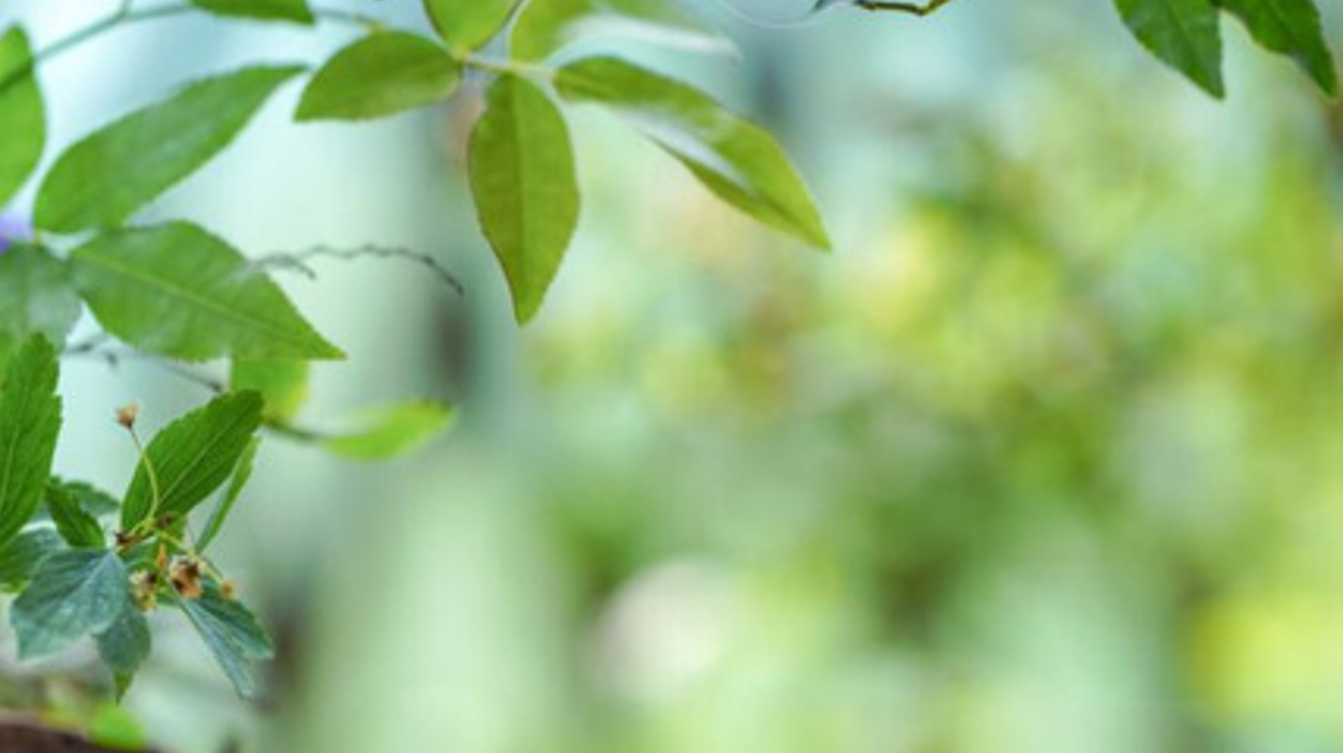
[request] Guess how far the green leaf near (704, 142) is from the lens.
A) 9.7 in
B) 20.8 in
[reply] B)
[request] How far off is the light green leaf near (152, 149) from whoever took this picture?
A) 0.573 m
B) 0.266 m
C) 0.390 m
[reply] A)
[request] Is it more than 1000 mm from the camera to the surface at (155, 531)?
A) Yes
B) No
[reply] B)
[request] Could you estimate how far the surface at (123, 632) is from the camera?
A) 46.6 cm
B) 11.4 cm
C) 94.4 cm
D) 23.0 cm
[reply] A)
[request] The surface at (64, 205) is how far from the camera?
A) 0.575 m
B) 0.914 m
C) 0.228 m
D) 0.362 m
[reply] A)
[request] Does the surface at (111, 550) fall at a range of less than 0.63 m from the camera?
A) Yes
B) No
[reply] A)
